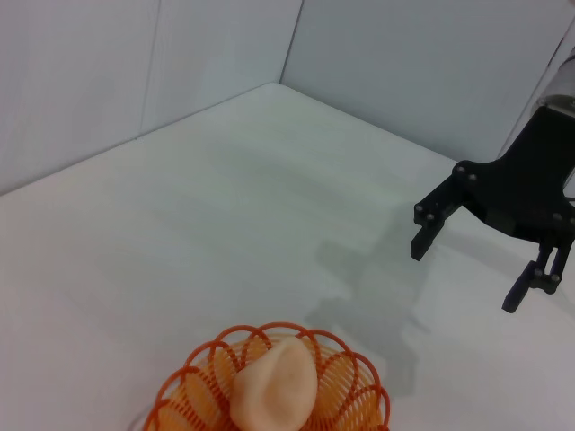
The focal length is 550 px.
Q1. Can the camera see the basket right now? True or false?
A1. True

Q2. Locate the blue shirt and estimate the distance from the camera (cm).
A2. I'd need a view that shows the blue shirt, and this one doesn't.

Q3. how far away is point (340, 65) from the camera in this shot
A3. ~90.4 centimeters

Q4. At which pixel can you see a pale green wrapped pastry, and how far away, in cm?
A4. This photo doesn't show any pale green wrapped pastry.

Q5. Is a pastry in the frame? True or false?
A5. True

